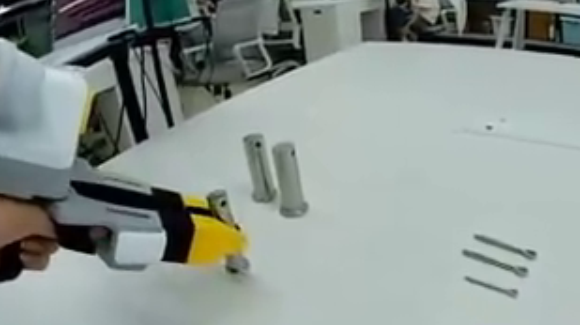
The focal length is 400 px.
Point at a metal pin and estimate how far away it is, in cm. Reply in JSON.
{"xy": [293, 205], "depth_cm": 35.3}
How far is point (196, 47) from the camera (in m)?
2.773
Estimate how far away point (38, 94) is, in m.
0.150
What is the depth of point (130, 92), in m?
0.814
